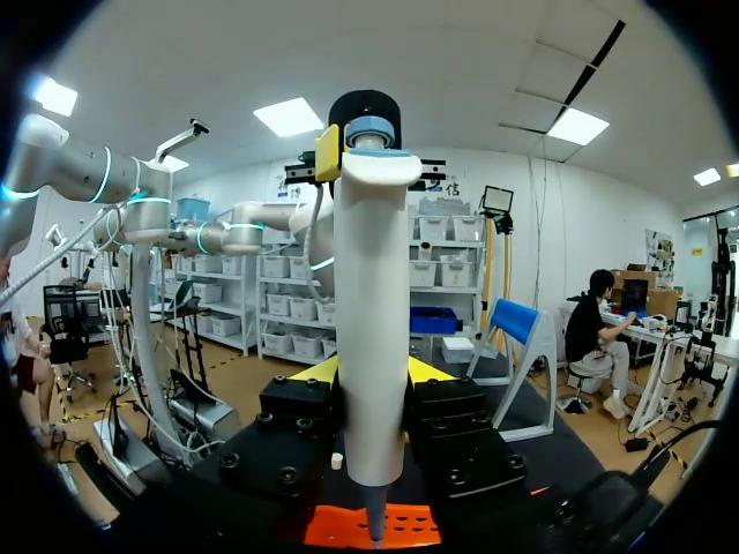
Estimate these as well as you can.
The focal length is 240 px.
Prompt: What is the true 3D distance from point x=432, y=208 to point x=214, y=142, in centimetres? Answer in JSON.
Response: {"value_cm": 291.7}

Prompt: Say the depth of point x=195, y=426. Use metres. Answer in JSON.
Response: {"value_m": 0.767}

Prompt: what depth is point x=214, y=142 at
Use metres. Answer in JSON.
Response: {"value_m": 2.338}

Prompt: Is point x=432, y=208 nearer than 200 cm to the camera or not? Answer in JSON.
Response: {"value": false}

